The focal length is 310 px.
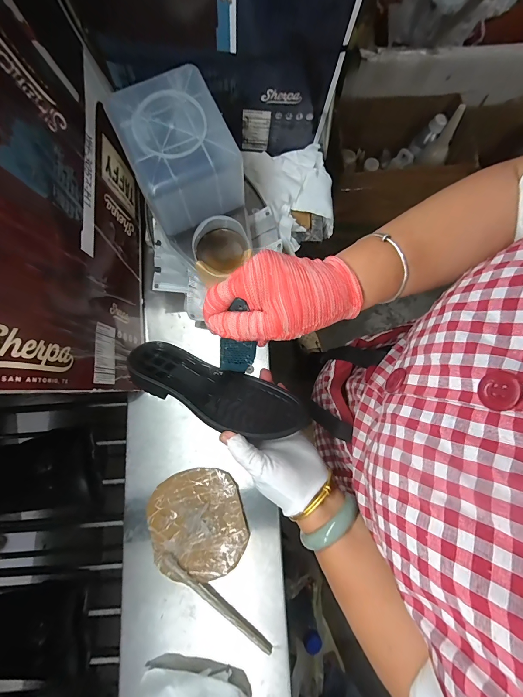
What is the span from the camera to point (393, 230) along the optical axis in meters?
0.26

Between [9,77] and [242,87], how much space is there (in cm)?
29.0

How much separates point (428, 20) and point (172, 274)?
1.14 meters

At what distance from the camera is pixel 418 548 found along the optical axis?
0.19m

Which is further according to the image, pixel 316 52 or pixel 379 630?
pixel 316 52

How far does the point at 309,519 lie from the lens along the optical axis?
300 millimetres

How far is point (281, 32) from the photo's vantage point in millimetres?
378

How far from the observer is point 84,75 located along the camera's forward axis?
1.373 feet

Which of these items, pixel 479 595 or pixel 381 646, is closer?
pixel 479 595

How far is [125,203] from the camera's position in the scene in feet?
1.64

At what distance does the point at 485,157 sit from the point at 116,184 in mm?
1433

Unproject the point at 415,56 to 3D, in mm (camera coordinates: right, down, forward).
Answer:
(458, -871, 909)

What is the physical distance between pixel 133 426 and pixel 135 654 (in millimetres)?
328

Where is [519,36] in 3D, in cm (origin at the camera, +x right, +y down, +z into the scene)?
(86.3, -104.5, 102.3)

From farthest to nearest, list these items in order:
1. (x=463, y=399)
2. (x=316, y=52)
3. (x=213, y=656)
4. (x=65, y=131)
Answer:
(x=213, y=656), (x=316, y=52), (x=65, y=131), (x=463, y=399)

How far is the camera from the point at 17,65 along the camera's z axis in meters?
0.30

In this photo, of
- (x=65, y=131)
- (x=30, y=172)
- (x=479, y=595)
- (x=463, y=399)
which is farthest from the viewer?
(x=65, y=131)

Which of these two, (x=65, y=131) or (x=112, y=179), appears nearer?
(x=65, y=131)

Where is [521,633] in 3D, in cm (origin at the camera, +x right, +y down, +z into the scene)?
(11.7, 12.8, 13.7)

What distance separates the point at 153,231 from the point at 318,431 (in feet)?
1.43

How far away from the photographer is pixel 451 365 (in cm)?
21.3

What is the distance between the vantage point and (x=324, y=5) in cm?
35.7

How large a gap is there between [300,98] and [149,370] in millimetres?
461
